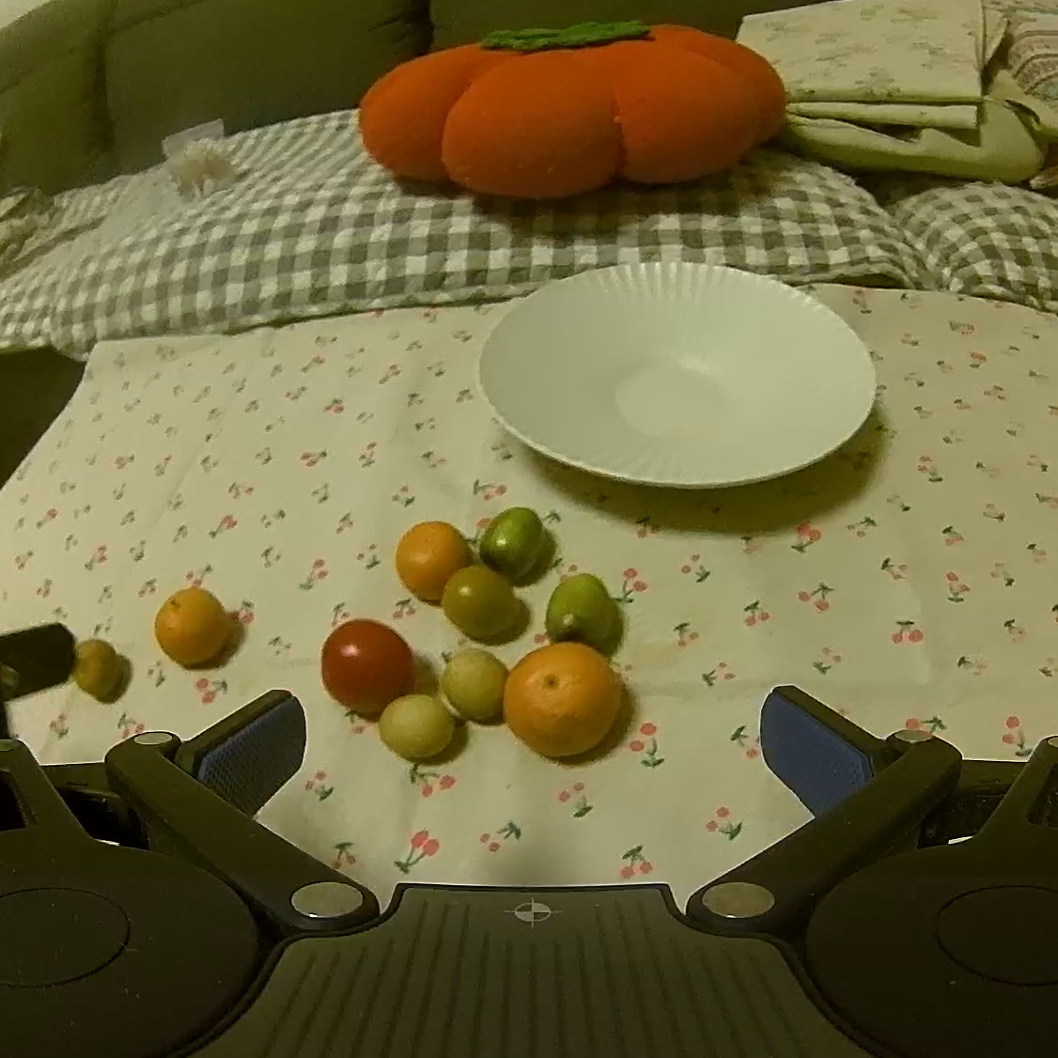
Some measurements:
Need to know the nearer one: the white ribbed plate or the red tomato. -> the red tomato
Which one is more in the foreground, the olive-yellow round fruit at (416, 727) or the big orange pumpkin cushion? -> the olive-yellow round fruit
If you stretched a string from the big orange pumpkin cushion at (536, 112) straight to the red tomato at (364, 659), how long would it be? -> approx. 38 centimetres
Estimate the real-world distance between the white ribbed plate at (676, 375) and the olive-yellow round fruit at (416, 727). -> approx. 26 centimetres
